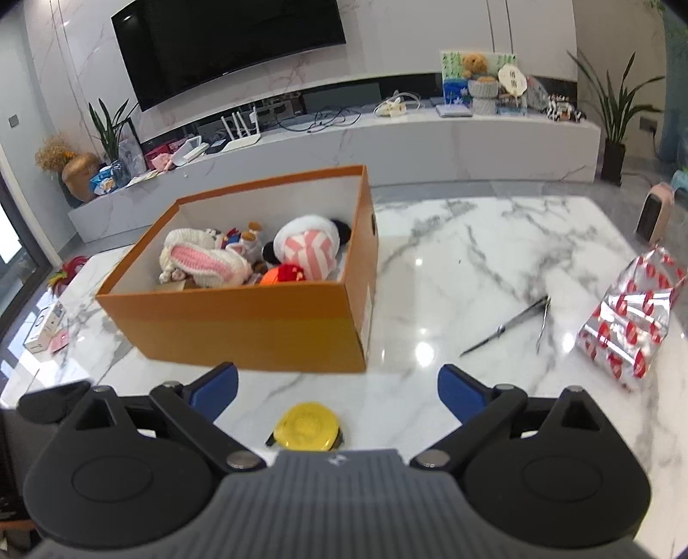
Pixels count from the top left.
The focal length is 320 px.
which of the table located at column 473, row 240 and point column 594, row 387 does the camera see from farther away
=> table located at column 473, row 240
